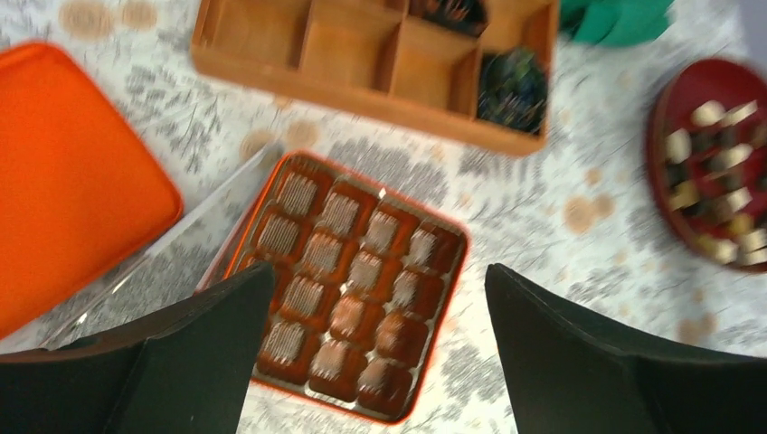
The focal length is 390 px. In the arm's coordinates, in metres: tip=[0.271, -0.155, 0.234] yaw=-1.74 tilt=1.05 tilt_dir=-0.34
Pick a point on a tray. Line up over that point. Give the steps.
Tray: pixel (365, 253)
Where the gripper would land: (312, 274)
Offset right in the picture ≈ 0.047 m
Offset up in the picture ≈ 0.020 m
Picture right, in the arm's axes = (cos(yaw), sin(yaw)) = (cos(-1.74), sin(-1.74)) = (-0.168, -0.986)
Picture up, in the arm's axes = (-sin(yaw), cos(yaw)) = (0.986, -0.168)
Move = offset right · picture right + offset up · picture up = 0.047 · (-0.168, -0.986) + 0.020 · (0.986, -0.168) = (0.012, -0.050) m
Target = tip + move = (0.271, -0.155) + (0.012, -0.050) = (0.283, -0.205) m
Length of the move = √(0.012² + (-0.050)²) = 0.051 m
Lined up already (within 0.02 m)? 0.051 ≥ 0.02, so no
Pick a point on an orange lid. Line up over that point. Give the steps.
Orange lid: pixel (89, 194)
Where the gripper would land: (312, 274)
Offset right in the picture ≈ -0.184 m
Offset up in the picture ≈ 0.063 m
Picture right, in the arm's axes = (cos(yaw), sin(yaw)) = (cos(-1.74), sin(-1.74)) = (-0.168, -0.986)
Picture up, in the arm's axes = (-sin(yaw), cos(yaw)) = (0.986, -0.168)
Move = offset right · picture right + offset up · picture up = -0.184 · (-0.168, -0.986) + 0.063 · (0.986, -0.168) = (0.093, 0.171) m
Target = tip + move = (0.271, -0.155) + (0.093, 0.171) = (0.364, 0.016) m
Length of the move = √(0.093² + 0.171²) = 0.195 m
Lined up already (within 0.02 m)? 0.195 ≥ 0.02, so no
